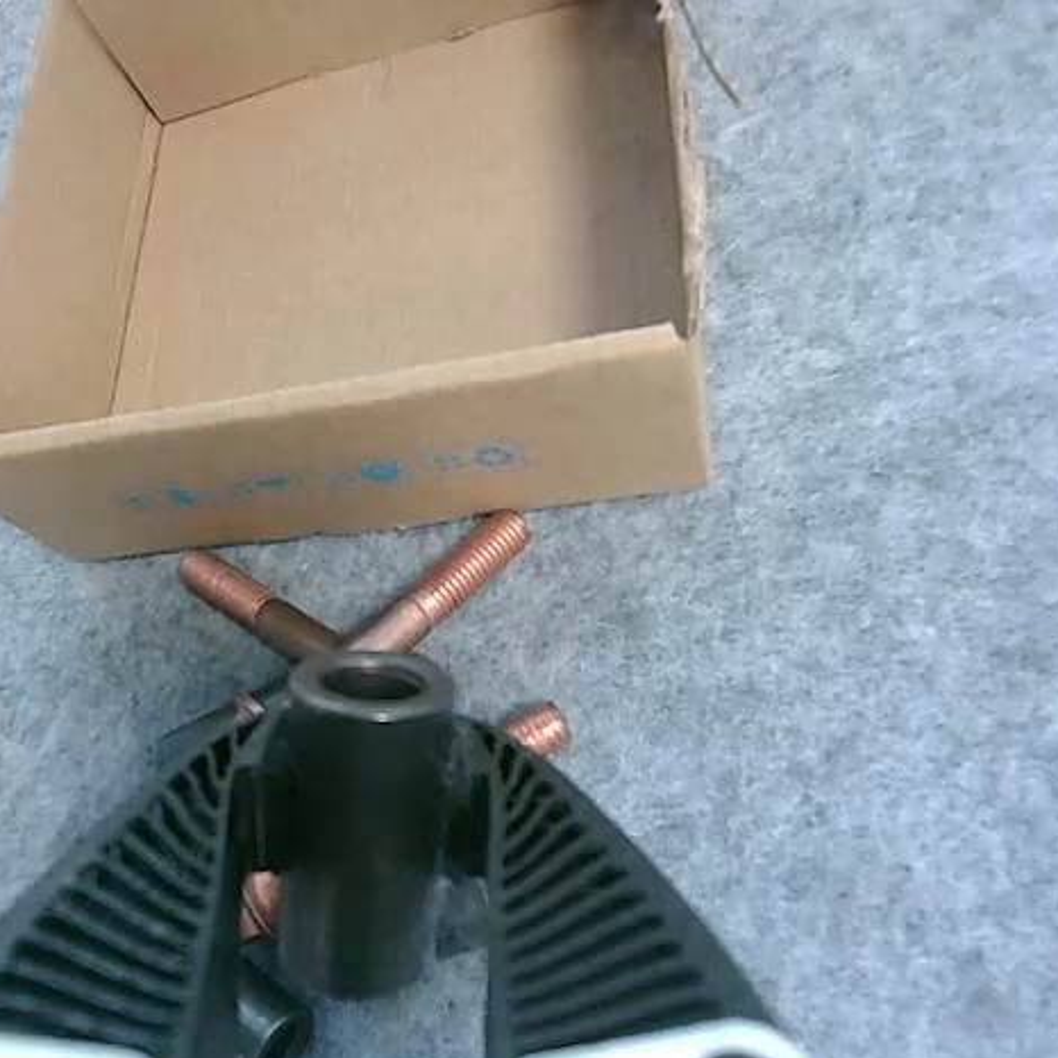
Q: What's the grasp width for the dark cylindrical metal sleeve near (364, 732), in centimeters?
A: Just about 1.8 cm.
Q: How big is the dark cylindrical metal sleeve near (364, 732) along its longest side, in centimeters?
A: Roughly 4.1 cm.
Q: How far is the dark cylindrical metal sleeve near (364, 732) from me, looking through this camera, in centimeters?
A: The dark cylindrical metal sleeve near (364, 732) sits about 10.9 cm away.
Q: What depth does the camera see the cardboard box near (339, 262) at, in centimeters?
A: The camera is 26.3 cm from the cardboard box near (339, 262).
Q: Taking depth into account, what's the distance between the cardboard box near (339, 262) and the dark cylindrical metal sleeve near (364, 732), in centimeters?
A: ~18.0 cm
